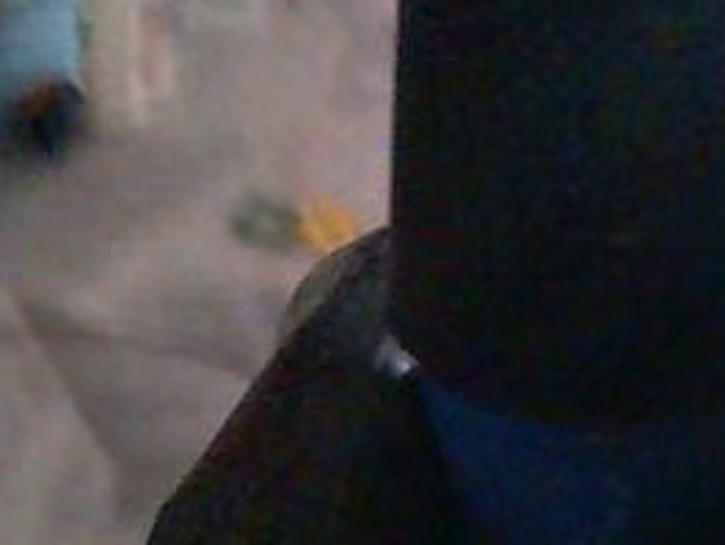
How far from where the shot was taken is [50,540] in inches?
39.49

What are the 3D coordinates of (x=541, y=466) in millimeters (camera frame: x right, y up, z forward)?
(10, -11, 65)

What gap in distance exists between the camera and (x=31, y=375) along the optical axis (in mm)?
1137

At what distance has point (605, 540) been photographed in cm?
6.6

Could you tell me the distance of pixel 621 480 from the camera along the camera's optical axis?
64mm

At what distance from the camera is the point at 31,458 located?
106.4 cm

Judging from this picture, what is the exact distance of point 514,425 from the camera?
0.06 meters

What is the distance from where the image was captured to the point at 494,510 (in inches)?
2.66

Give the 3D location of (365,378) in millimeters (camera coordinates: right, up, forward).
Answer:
(0, -6, 66)

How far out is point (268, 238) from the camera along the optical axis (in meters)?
1.34

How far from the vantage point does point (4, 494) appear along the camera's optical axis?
1.03 meters

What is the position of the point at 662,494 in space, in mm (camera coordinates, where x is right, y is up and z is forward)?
(17, -13, 65)
